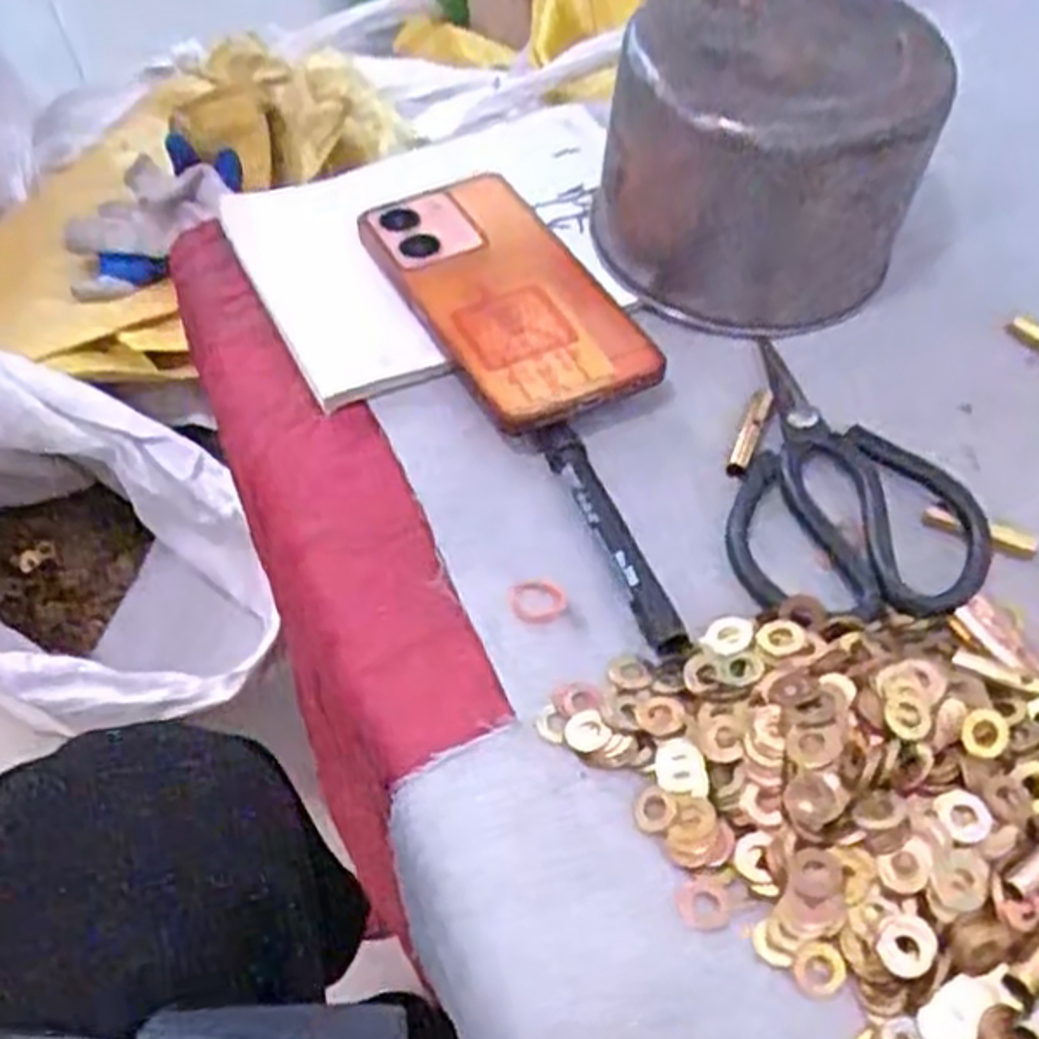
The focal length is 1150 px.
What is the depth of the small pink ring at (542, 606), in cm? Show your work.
Edges: (509, 603), (568, 603)
Real size across the line of sight ~ 2.3 cm
Size in pixels = 568 - 509 = 59 px
Depth = focal length * real size / size in pixels = 1150 * 2.3 / 59 = 44.8 cm
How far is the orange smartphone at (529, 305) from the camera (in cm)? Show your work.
Edges: (431, 190), (594, 406)
Real size across the line of sight ~ 12.0 cm
Size in pixels = sqrt((594 - 431)**2 + (406 - 190)**2) = 271 px
Depth = focal length * real size / size in pixels = 1150 * 12.0 / 271 = 50.9 cm
